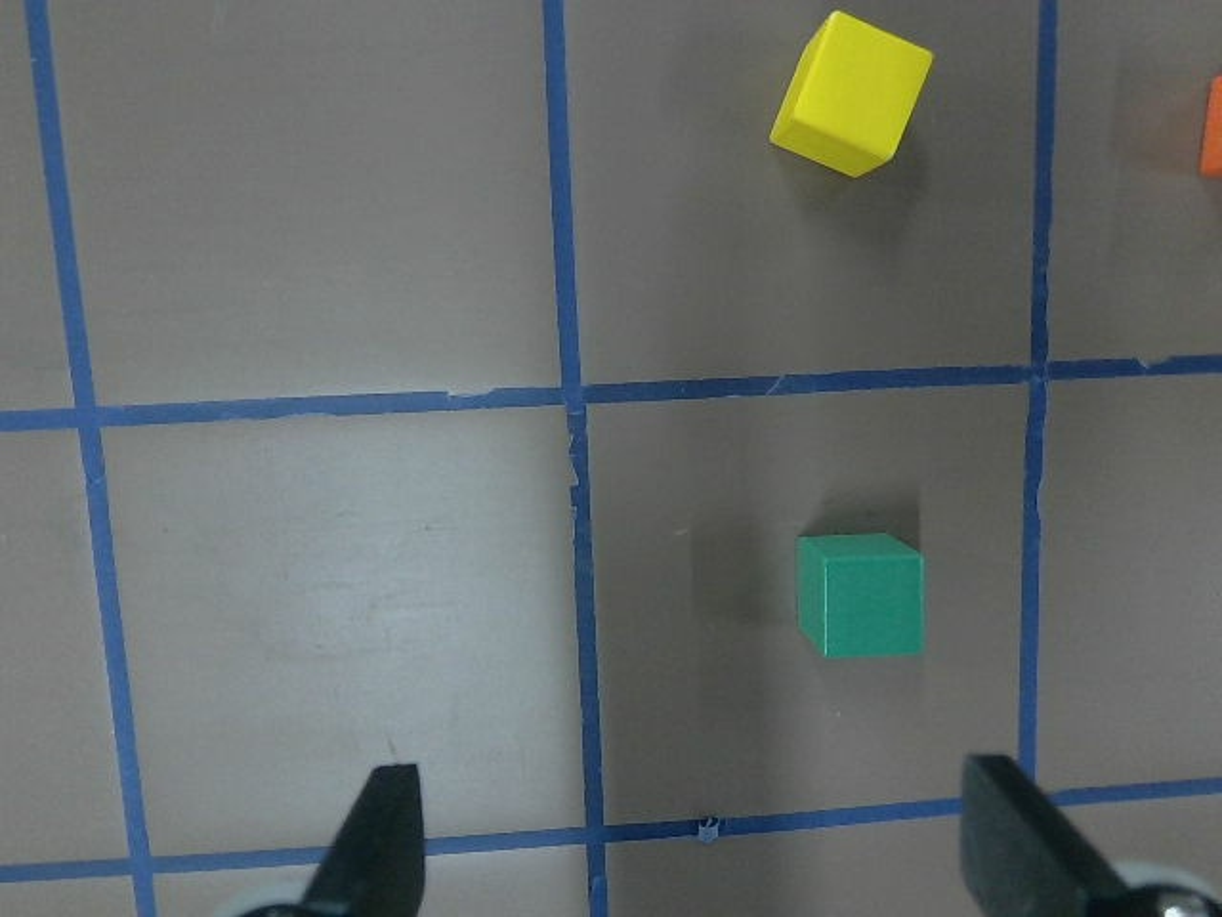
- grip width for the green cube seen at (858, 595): 63 mm
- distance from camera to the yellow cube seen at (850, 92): 386 mm
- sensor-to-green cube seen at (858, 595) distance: 416 mm
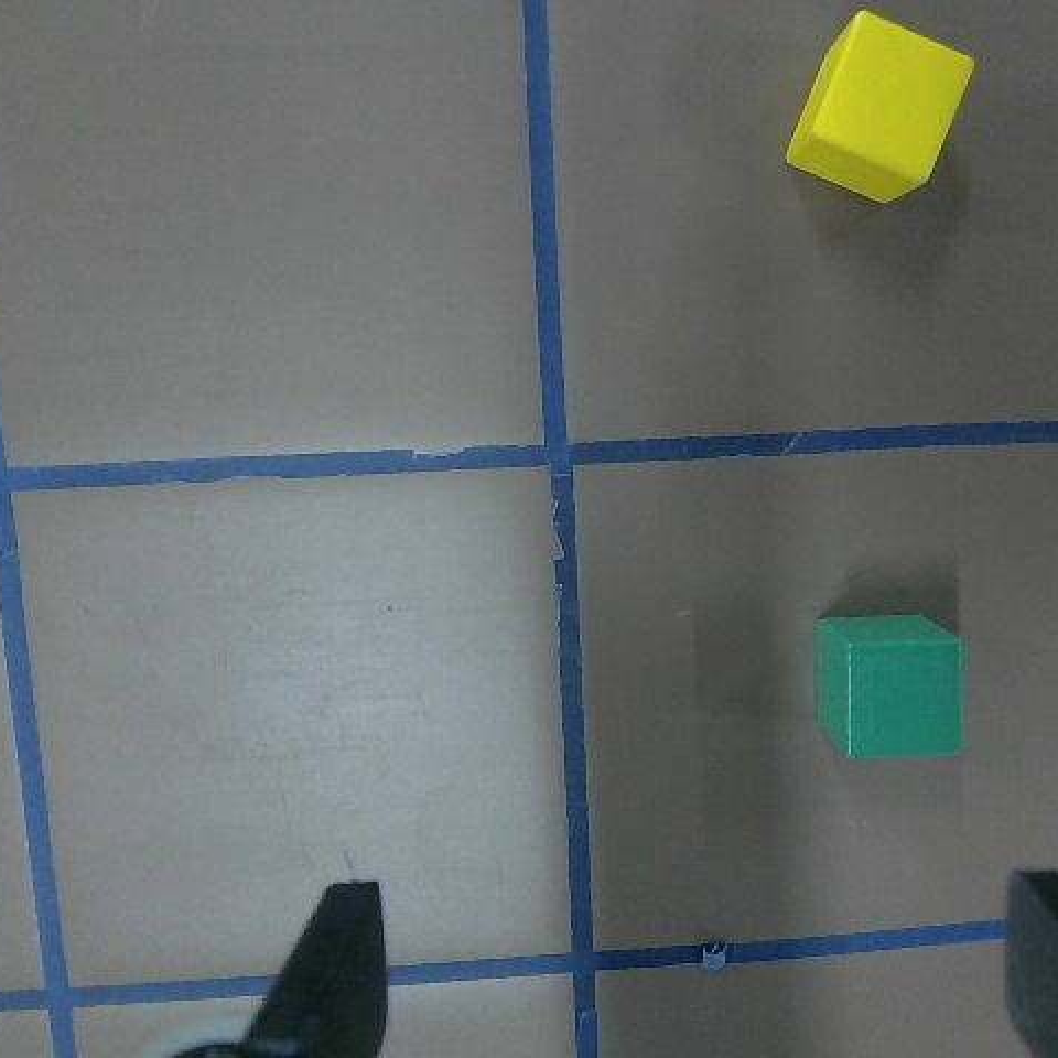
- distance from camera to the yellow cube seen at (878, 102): 385 mm
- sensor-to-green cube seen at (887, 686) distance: 416 mm
